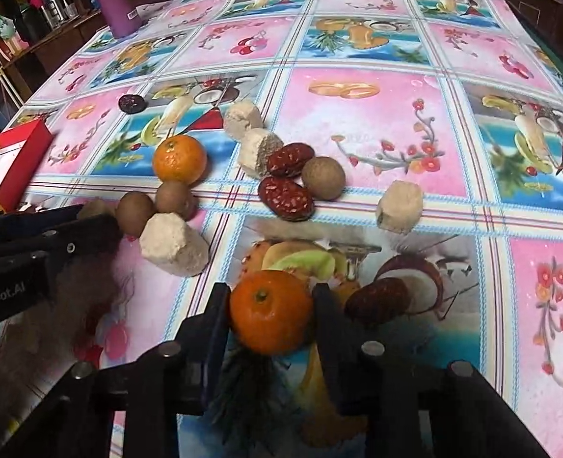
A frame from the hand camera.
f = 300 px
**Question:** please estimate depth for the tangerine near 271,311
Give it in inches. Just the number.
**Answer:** 3.9

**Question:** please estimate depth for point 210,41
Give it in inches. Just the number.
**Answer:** 12.0

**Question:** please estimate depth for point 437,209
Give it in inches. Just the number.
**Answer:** 5.7

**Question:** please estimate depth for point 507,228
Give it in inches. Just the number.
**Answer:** 5.1

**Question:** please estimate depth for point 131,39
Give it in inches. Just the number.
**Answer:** 15.5

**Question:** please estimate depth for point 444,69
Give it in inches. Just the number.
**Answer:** 8.3

